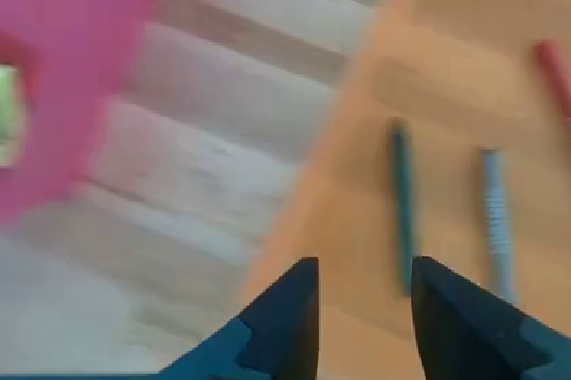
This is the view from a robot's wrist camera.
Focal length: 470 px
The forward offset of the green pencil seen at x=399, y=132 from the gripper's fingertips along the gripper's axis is 5 in.
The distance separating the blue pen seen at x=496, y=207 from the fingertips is 6 in.
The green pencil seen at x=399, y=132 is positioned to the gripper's right.
